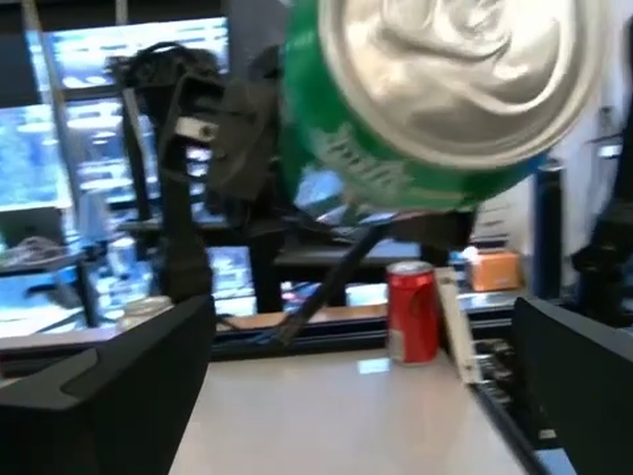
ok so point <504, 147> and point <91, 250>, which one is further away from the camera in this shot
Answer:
point <91, 250>
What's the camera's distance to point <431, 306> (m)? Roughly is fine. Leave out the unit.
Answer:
0.55
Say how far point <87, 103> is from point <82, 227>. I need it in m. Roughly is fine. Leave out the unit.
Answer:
0.94
